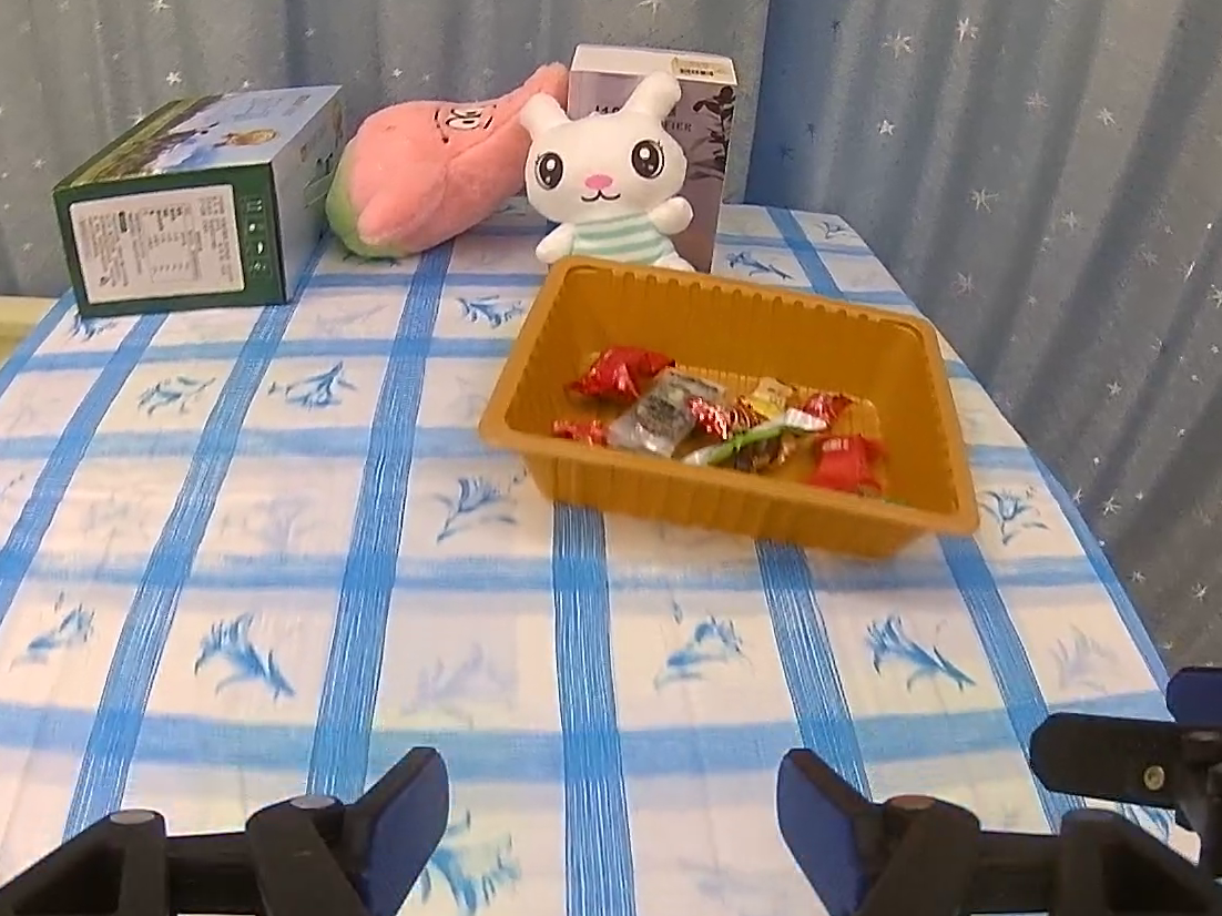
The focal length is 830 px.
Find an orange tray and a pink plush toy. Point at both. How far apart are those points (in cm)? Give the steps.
Orange tray: at (723, 329), depth ≈ 56.6 cm
Pink plush toy: at (427, 169), depth ≈ 61.7 cm
Difference across the image ≈ 28.1 cm
Depth difference = 61.7 − 56.6 = 5.1 cm
Distance = √(difference across the image² + depth difference²) = √(28.1² + 5.1²) = 28.6 cm
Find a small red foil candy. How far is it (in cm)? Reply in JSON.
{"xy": [846, 459], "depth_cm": 49.5}
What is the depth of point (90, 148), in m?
0.904
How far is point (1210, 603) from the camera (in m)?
1.121
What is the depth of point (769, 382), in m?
0.561
